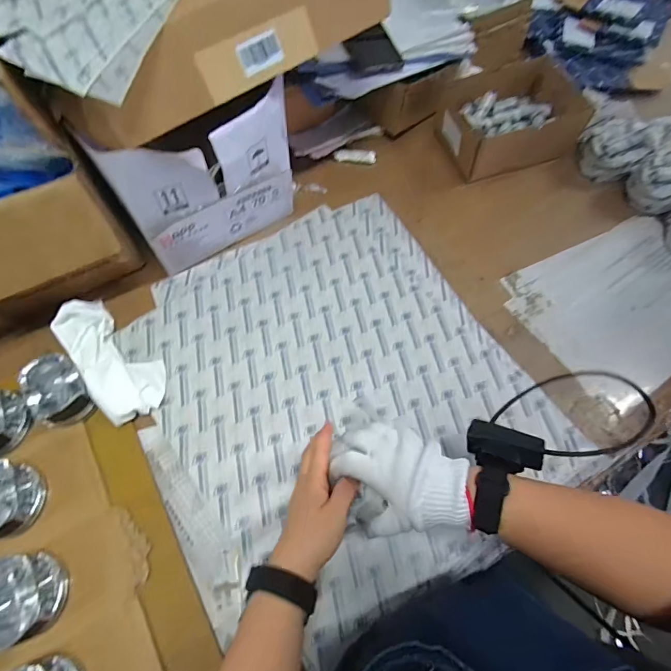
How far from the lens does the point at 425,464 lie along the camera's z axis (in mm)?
379

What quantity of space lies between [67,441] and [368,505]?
390mm

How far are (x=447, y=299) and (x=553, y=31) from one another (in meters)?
0.672

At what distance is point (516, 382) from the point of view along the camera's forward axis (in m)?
0.536

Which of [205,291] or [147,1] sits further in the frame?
[205,291]

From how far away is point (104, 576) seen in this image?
0.448 m

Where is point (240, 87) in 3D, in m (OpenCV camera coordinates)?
(-0.110, -0.288, 0.468)

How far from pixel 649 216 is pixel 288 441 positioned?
0.680 m

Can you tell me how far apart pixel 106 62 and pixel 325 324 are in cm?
37.5

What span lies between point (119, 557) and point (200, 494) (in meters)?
0.104

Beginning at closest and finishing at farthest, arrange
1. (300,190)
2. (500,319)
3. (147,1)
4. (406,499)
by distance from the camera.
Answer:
1. (406,499)
2. (147,1)
3. (500,319)
4. (300,190)

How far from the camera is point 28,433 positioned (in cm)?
50.3

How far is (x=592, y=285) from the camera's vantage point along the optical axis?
605 mm

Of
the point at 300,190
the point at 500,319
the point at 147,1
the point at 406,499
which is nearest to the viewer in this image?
the point at 406,499

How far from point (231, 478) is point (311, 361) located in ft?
0.584

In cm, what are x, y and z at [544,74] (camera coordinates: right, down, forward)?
(36.8, -46.0, 71.1)

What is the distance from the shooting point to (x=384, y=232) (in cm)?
65.2

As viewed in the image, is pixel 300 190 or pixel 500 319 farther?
pixel 300 190

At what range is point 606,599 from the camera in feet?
1.041

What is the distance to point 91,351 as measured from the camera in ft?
1.710

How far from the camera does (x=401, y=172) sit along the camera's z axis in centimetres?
76.3

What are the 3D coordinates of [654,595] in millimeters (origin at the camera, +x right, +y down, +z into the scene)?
(230, 188, 292)

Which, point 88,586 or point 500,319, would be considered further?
point 500,319
